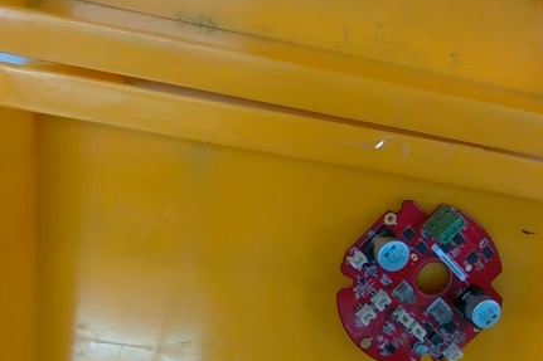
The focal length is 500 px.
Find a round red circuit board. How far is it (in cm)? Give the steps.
Location: (389, 316)
Edges: (361, 347), (479, 225)
Apparent size = √((479 − 361)² + (347 − 225)²) = 170 px
Physical size ≈ 9.0 cm
Distance = focal length × physical size / apparent size = 500 × 9.0 / 170 = 26.5 cm
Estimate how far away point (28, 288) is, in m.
0.257
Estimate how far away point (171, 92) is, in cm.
17.1
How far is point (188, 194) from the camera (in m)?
0.249
